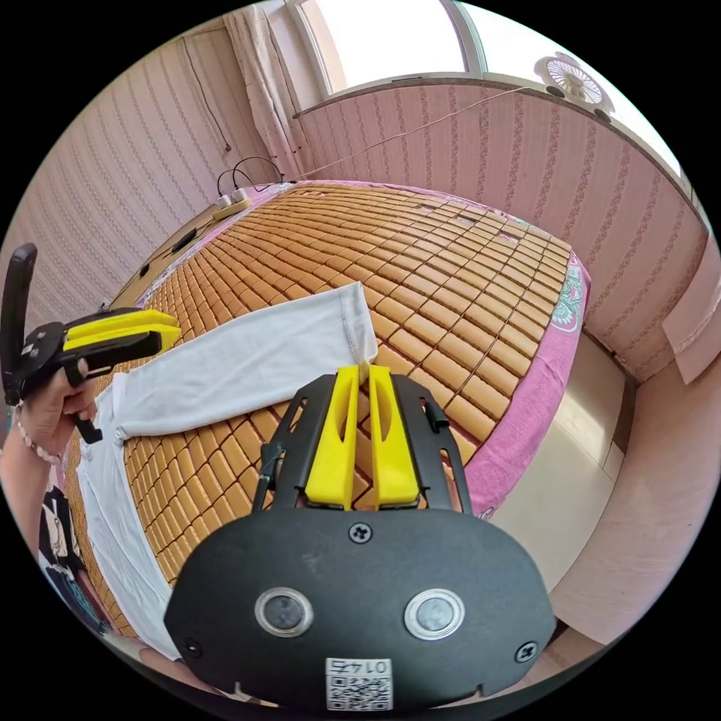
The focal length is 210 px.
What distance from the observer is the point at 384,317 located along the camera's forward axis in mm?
216

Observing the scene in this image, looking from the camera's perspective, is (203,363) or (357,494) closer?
(357,494)

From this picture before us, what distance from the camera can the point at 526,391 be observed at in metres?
0.152

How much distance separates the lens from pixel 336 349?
207 mm

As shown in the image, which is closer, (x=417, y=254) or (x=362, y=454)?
(x=362, y=454)

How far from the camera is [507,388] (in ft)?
0.512

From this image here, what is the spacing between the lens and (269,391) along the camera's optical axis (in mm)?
199

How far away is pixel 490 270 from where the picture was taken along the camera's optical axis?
22.0 centimetres

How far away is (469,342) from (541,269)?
0.582 ft

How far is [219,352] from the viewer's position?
0.788 ft

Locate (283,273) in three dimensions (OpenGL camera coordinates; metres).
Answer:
(-0.122, 0.148, -0.298)

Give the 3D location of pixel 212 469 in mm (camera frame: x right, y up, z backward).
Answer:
(-155, -106, -173)

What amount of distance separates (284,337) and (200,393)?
0.423ft

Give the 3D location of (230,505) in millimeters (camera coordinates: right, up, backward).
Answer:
(-126, -131, -154)

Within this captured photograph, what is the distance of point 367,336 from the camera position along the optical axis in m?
0.205

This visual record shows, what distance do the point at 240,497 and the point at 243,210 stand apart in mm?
900

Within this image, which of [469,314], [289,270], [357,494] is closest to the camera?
[357,494]

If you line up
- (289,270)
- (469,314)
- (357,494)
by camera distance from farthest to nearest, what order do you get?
(289,270), (469,314), (357,494)

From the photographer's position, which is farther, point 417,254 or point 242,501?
point 417,254

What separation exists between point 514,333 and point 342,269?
0.734 ft

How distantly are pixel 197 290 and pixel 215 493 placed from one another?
0.410 meters

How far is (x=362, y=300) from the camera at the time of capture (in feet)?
0.752

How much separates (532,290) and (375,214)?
11.80 inches
